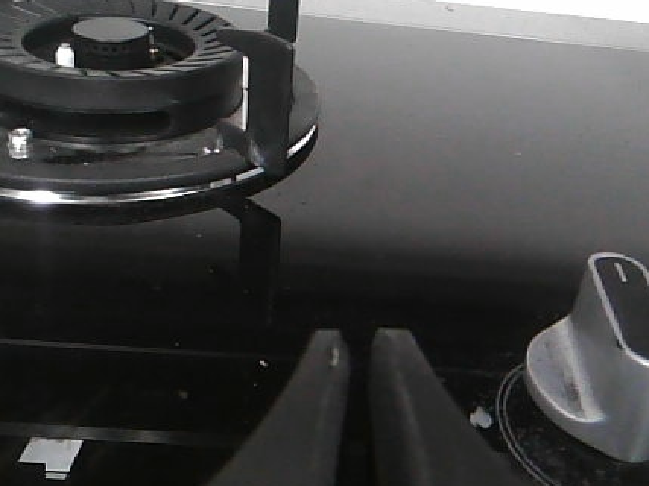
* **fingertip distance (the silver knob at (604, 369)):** 8 centimeters
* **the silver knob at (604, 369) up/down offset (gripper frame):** down: 3 centimeters
